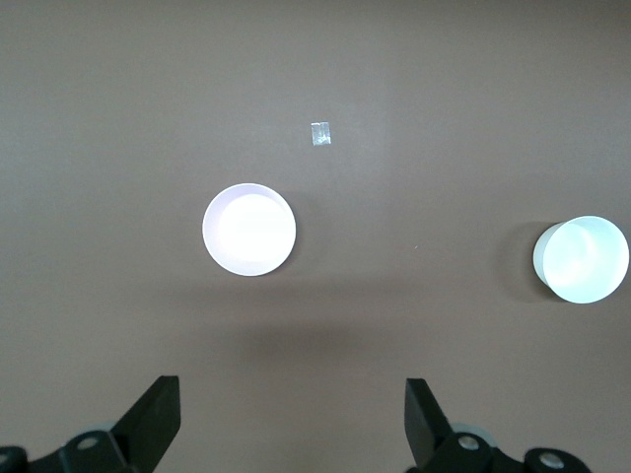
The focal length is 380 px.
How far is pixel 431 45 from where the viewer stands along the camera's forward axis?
514 millimetres

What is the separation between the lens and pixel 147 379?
0.552 m

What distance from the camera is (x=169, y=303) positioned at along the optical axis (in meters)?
0.541

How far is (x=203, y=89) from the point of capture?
1.680ft

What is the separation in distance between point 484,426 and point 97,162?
2.223ft

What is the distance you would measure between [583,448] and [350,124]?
0.601 metres

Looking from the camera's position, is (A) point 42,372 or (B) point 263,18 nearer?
(B) point 263,18

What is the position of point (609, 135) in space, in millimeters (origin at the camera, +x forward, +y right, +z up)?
(534, 410, 148)

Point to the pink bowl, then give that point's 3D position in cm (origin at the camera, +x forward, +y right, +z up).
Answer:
[250,230], at (53.2, -9.4, 1.5)

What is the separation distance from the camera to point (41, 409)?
552 millimetres

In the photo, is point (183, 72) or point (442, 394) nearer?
point (183, 72)

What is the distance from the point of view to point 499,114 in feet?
1.727

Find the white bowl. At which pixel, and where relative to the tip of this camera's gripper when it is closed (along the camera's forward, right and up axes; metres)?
[583,259], offset (0.377, 0.389, 0.035)

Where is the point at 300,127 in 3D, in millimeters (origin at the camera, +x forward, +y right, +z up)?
(521, -25, 155)

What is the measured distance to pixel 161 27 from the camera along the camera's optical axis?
503 mm

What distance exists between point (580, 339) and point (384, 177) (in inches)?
15.00

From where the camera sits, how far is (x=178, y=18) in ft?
1.647

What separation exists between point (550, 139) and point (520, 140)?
0.044 meters
